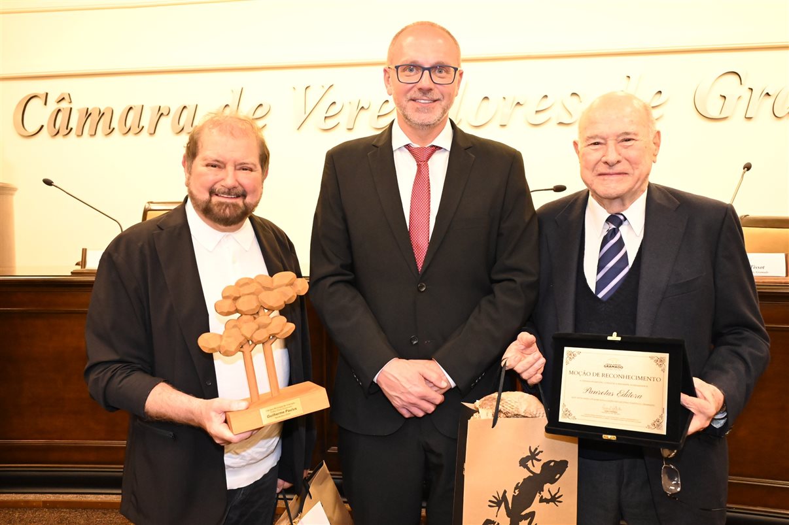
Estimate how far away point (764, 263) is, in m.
3.072
